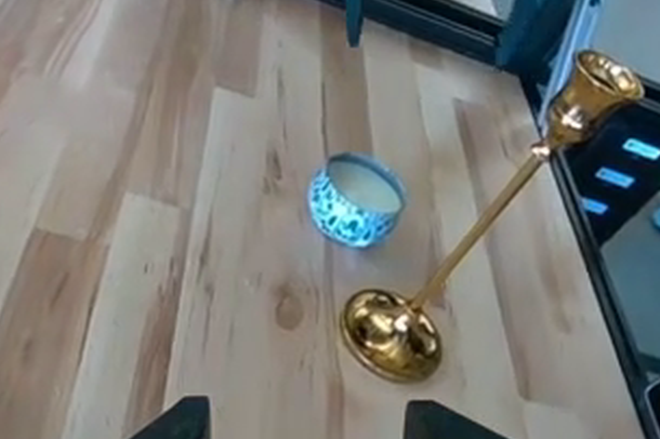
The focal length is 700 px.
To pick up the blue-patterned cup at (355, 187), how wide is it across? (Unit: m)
~0.057 meters
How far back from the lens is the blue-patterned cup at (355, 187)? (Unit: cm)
~46.8 centimeters
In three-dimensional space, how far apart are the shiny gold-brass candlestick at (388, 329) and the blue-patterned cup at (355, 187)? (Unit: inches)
~4.2 inches
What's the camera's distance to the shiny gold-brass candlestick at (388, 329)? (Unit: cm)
~41.9 centimeters
